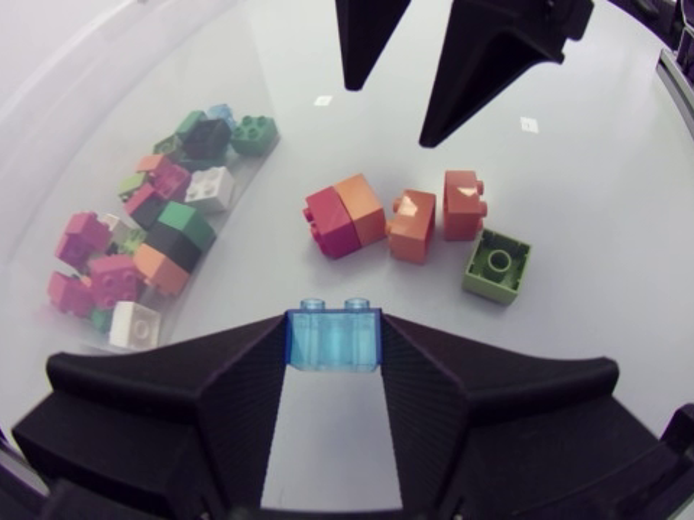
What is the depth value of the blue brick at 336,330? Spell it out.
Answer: one hundred two millimetres
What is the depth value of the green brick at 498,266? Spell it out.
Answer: one hundred seventy-three millimetres
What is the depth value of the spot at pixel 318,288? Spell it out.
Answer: two hundred two millimetres
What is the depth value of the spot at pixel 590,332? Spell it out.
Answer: one hundred fifty-two millimetres
